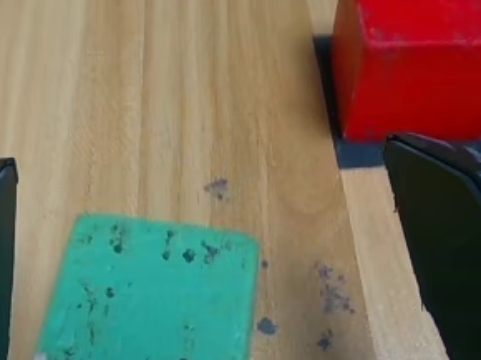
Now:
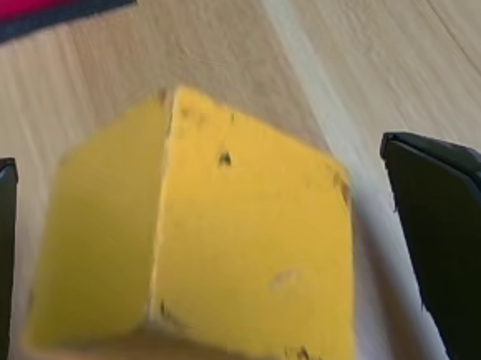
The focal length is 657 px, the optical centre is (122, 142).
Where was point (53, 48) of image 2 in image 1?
hidden
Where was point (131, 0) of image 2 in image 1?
out of view
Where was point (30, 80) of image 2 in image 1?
hidden
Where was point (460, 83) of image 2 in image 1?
out of view
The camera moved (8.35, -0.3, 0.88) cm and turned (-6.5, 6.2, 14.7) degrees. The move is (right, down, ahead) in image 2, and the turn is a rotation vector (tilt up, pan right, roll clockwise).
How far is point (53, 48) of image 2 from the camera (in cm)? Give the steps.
In image 1: hidden, so can't triangulate
Estimated depth ≈ 18.4 cm
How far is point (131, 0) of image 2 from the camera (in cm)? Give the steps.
In image 1: out of view, so can't triangulate
Estimated depth ≈ 18.8 cm
